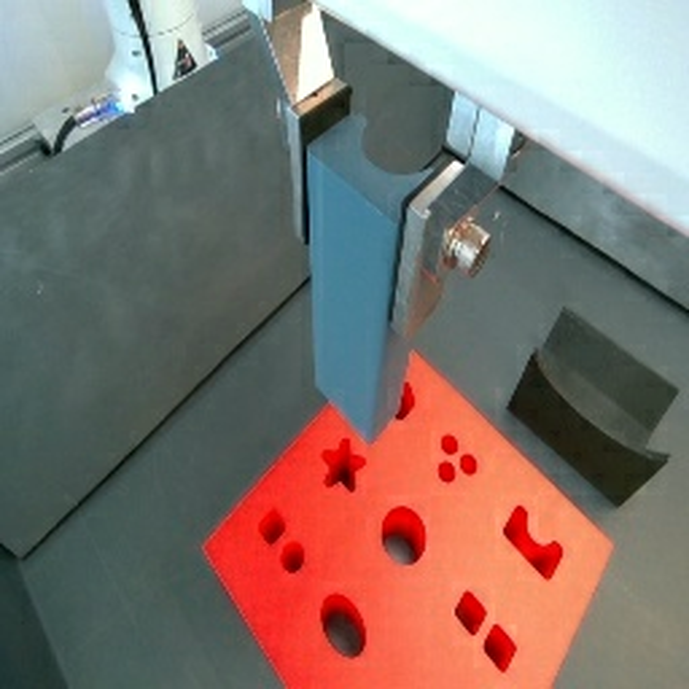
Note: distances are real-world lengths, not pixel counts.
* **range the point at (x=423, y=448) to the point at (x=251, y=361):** 203 millimetres.
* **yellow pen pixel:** Not in view.
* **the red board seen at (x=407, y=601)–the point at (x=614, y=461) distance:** 211 millimetres.
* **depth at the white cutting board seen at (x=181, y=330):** No white cutting board in view.
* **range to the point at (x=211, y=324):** 448 millimetres.
